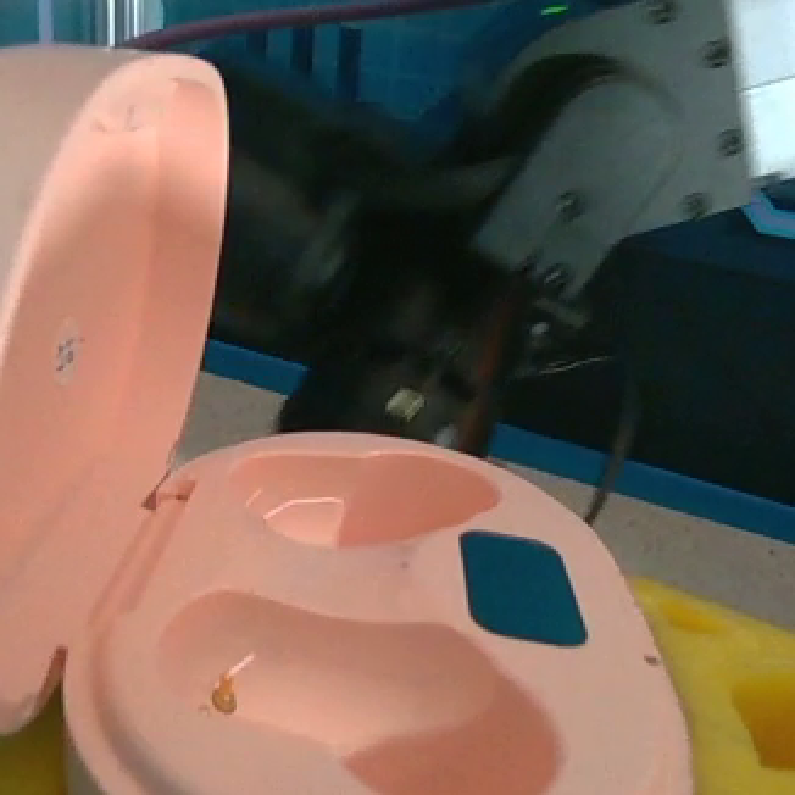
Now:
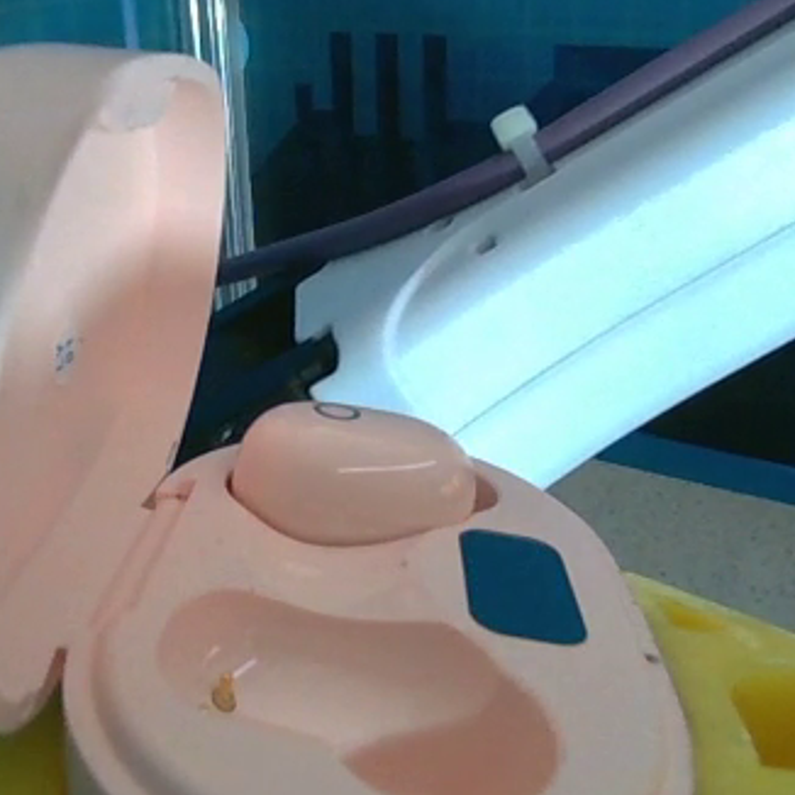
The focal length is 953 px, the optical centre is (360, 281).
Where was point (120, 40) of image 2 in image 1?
[34, 1]
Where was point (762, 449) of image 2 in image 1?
[629, 449]
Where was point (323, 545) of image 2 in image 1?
moved
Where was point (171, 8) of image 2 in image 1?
out of view
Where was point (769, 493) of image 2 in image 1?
[632, 491]
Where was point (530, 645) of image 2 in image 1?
on the gripper
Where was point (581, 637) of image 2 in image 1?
on the gripper
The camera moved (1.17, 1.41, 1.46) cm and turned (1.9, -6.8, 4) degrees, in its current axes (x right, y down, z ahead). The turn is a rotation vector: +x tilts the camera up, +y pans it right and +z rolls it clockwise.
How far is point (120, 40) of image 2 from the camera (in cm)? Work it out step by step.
In image 1: (34, 1)
Lens distortion: small
Without the rotation = (34, 1) rotated by (-1.9, 6.8, -4) degrees = (141, 62)
Parallax in y = 62 - 40 = 22 px
Pixels from centre = 62 - 281 = -219 px
Depth = (focal length * move down - pixels from centre * move ahead) / parallax = (953 * 1.41 - (-219) * 1.46) / 22 = (1343.73 - (-319.74)) / 22 = 1663.47 / 22 = 75.6 cm
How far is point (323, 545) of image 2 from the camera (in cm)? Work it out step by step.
In image 1: it moved, so can't triangulate
Depth ≈ 7.3 cm
